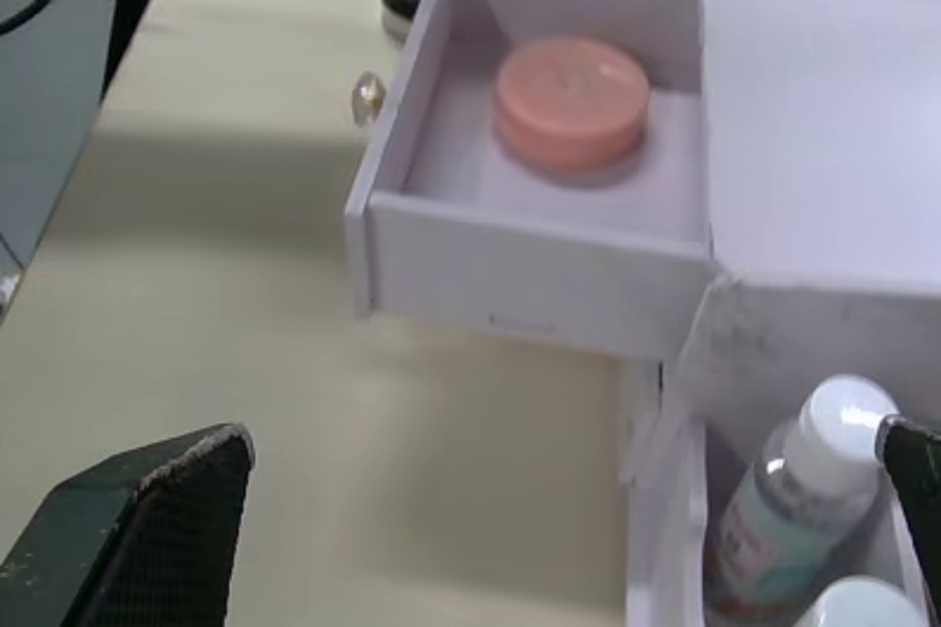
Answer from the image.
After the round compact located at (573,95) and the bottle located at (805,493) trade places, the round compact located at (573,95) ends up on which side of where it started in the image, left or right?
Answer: right
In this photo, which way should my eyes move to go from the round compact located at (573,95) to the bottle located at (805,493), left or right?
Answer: right
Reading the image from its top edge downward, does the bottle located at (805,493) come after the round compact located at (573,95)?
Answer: yes
